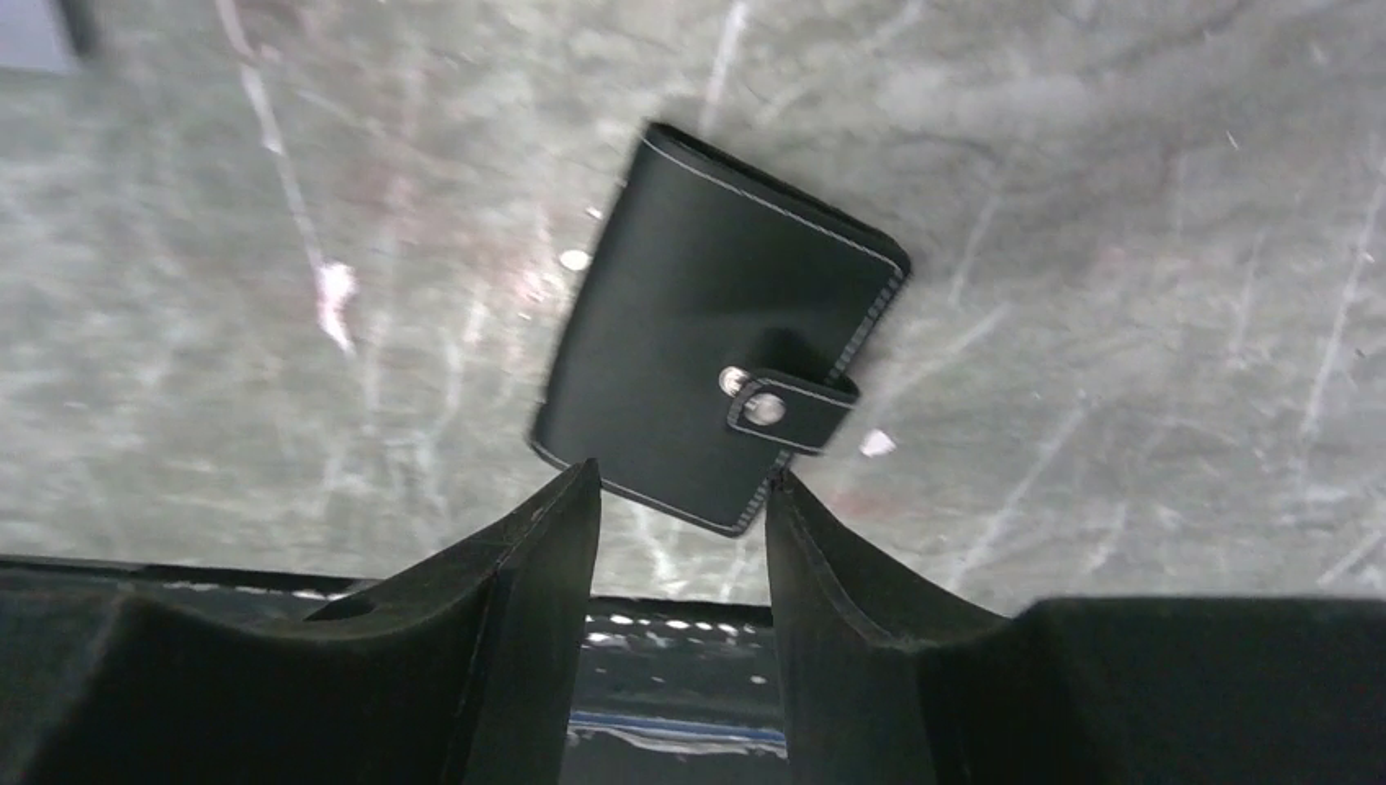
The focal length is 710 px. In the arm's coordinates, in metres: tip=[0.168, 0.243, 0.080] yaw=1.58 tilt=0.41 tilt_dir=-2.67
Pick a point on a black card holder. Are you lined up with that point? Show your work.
Black card holder: at (742, 282)
Going straight down, the gripper lands at: (723, 364)
Offset right in the image ≈ 0.005 m
Offset up in the image ≈ 0.024 m
Image right, in the arm's axes = (cos(yaw), sin(yaw)) = (cos(1.58), sin(1.58)) = (-0.009, 1.000)
Image up, in the arm's axes = (-sin(yaw), cos(yaw)) = (-1.000, -0.009)
Move = offset right × image right + offset up × image up = 0.005 × (-0.009, 1.000) + 0.024 × (-1.000, -0.009) = (-0.024, 0.005) m
New position = tip + move = (0.168, 0.243) + (-0.024, 0.005) = (0.144, 0.248) m
Length of the move = √((-0.024)² + 0.005²) = 0.025 m
Lined up (within 0.02 m)? 0.025 ≥ 0.02, so no
